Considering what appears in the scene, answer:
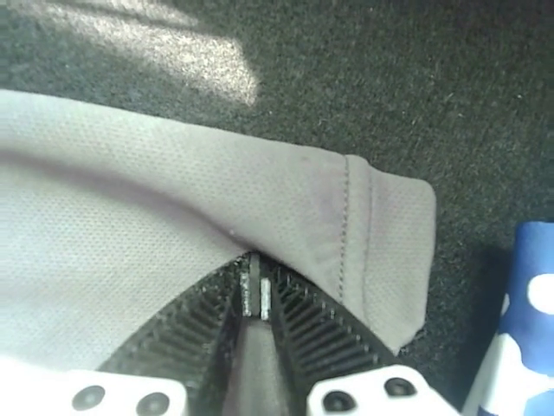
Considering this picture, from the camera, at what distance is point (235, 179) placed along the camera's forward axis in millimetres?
126

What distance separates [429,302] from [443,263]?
0.015m

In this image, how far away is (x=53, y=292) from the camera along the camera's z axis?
133mm

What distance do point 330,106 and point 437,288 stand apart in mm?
78

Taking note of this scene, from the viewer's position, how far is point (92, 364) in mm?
135

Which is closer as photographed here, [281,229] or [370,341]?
[370,341]

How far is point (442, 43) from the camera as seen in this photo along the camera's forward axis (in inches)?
5.54

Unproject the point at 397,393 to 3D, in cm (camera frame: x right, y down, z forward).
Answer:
(2.6, 4.0, 8.3)

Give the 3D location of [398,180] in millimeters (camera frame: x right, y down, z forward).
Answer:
(45, -8, 142)

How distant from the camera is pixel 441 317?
0.147 metres

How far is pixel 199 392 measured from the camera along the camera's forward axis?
8.6cm

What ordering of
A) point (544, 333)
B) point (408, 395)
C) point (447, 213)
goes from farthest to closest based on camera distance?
point (447, 213) → point (544, 333) → point (408, 395)

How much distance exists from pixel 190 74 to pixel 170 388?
9.9cm

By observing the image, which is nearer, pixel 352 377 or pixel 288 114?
pixel 352 377

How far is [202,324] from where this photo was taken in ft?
0.348

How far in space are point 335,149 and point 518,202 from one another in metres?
0.071

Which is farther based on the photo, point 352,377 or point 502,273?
point 502,273

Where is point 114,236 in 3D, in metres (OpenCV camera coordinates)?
(-0.054, 0.011, 0.135)

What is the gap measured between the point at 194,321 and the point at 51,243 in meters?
0.062

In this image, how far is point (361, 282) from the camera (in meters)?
0.137

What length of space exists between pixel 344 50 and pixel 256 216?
0.218 ft

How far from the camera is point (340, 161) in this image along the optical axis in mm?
137

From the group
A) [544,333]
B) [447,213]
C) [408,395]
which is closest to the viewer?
[408,395]
